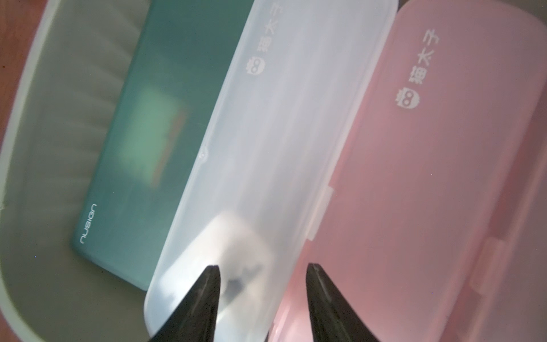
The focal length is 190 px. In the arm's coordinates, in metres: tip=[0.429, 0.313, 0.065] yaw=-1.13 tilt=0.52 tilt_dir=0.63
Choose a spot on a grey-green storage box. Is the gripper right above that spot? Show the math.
Grey-green storage box: at (44, 148)
Spot straight below the gripper: (273, 257)
Error right in the image ≈ -0.146 m
Error up in the image ≈ 0.063 m
Image right, in the arm's axes = (cos(yaw), sin(yaw)) = (cos(-1.13), sin(-1.13)) = (0.427, -0.904)
Image up, in the arm's axes = (-sin(yaw), cos(yaw)) = (0.904, 0.427)
Move = error right × image right + error up × image up = -0.146 × (0.427, -0.904) + 0.063 × (0.904, 0.427) = (-0.005, 0.159) m
New position = tip + move = (0.429, 0.313) + (-0.005, 0.159) = (0.424, 0.472) m
Length of the move = √((-0.005)² + 0.159²) = 0.159 m
Lined up (within 0.02 m)? 0.159 ≥ 0.02, so no
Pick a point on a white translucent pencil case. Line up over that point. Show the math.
White translucent pencil case: at (281, 133)
Spot straight below the gripper: (273, 257)
Error right in the image ≈ 0.006 m
Error up in the image ≈ 0.071 m
Image right, in the arm's axes = (cos(yaw), sin(yaw)) = (cos(-1.13), sin(-1.13)) = (0.427, -0.904)
Image up, in the arm's axes = (-sin(yaw), cos(yaw)) = (0.904, 0.427)
Move = error right × image right + error up × image up = 0.006 × (0.427, -0.904) + 0.071 × (0.904, 0.427) = (0.067, 0.025) m
New position = tip + move = (0.429, 0.313) + (0.067, 0.025) = (0.496, 0.338) m
Length of the move = √(0.067² + 0.025²) = 0.072 m
Lined up already (within 0.02 m)? 0.072 ≥ 0.02, so no
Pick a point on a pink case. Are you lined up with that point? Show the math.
Pink case: at (429, 177)
Spot straight below the gripper: (273, 257)
Error right in the image ≈ 0.083 m
Error up in the image ≈ 0.048 m
Image right, in the arm's axes = (cos(yaw), sin(yaw)) = (cos(-1.13), sin(-1.13)) = (0.427, -0.904)
Image up, in the arm's axes = (-sin(yaw), cos(yaw)) = (0.904, 0.427)
Move = error right × image right + error up × image up = 0.083 × (0.427, -0.904) + 0.048 × (0.904, 0.427) = (0.079, -0.055) m
New position = tip + move = (0.429, 0.313) + (0.079, -0.055) = (0.508, 0.258) m
Length of the move = √(0.079² + (-0.055)²) = 0.096 m
Lined up (within 0.02 m)? 0.096 ≥ 0.02, so no
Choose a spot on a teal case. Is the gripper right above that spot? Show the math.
Teal case: at (148, 148)
Spot straight below the gripper: (273, 257)
Error right in the image ≈ -0.084 m
Error up in the image ≈ 0.065 m
Image right, in the arm's axes = (cos(yaw), sin(yaw)) = (cos(-1.13), sin(-1.13)) = (0.427, -0.904)
Image up, in the arm's axes = (-sin(yaw), cos(yaw)) = (0.904, 0.427)
Move = error right × image right + error up × image up = -0.084 × (0.427, -0.904) + 0.065 × (0.904, 0.427) = (0.023, 0.104) m
New position = tip + move = (0.429, 0.313) + (0.023, 0.104) = (0.452, 0.417) m
Length of the move = √(0.023² + 0.104²) = 0.107 m
Lined up (within 0.02 m)? 0.107 ≥ 0.02, so no
